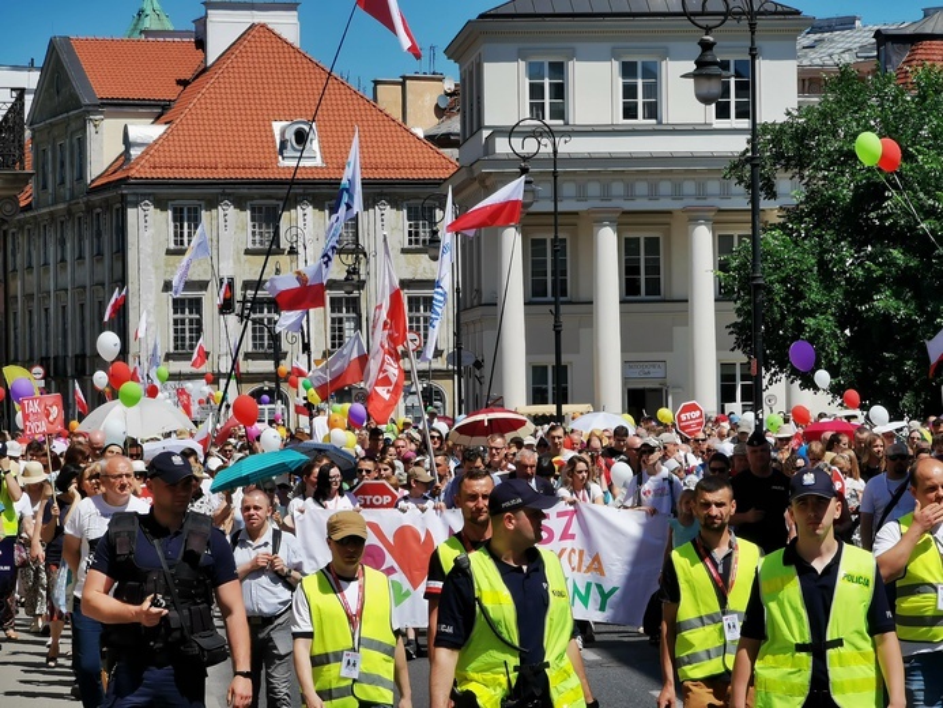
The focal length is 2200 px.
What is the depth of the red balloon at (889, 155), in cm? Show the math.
Edge pixels: (892, 139), (888, 173)
True size ≈ 34.7 cm
Size in the image = √((892 - 888)² + (173 - 139)²) = 34 px
Depth = focal length · true size / size in the image = 2200 · 34.7 / 34 = 2245.3 cm
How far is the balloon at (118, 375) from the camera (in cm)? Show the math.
Edge pixels: (117, 360), (117, 389)
True size ≈ 37.2 cm
Size in the image = 389 - 360 = 29 px
Depth = focal length · true size / size in the image = 2200 · 37.2 / 29 = 2822.1 cm
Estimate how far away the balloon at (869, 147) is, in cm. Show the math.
Edge pixels: (867, 131), (867, 166)
True size ≈ 36.0 cm
Size in the image = 166 - 131 = 35 px
Depth = focal length · true size / size in the image = 2200 · 36.0 / 35 = 2262.9 cm
